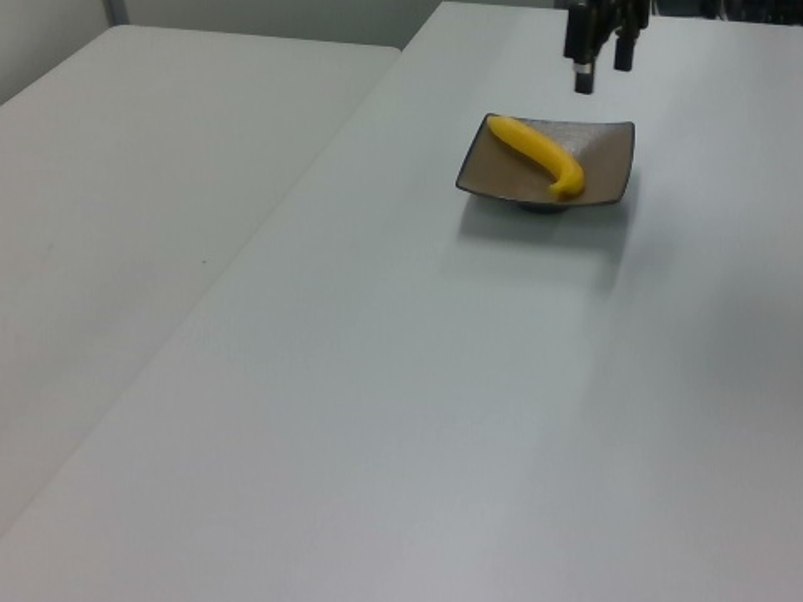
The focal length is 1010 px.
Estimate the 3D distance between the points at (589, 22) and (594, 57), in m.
0.05
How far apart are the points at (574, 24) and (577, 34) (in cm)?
1.1
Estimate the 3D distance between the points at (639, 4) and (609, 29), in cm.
9.0
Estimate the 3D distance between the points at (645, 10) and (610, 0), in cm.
9.4
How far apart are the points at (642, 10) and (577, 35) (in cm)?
13.2
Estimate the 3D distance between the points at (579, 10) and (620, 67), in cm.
14.6
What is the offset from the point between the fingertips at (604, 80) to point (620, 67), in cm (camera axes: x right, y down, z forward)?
2.6, -2.1, 2.8
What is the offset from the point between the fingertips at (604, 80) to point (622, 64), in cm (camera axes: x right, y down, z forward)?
2.7, -2.5, 2.5
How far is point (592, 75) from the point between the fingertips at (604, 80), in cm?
5.5
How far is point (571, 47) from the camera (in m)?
1.11
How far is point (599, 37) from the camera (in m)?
1.11
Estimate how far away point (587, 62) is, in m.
1.12
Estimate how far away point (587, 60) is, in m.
1.11
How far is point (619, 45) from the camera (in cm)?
119.7
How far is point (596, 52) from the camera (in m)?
1.12
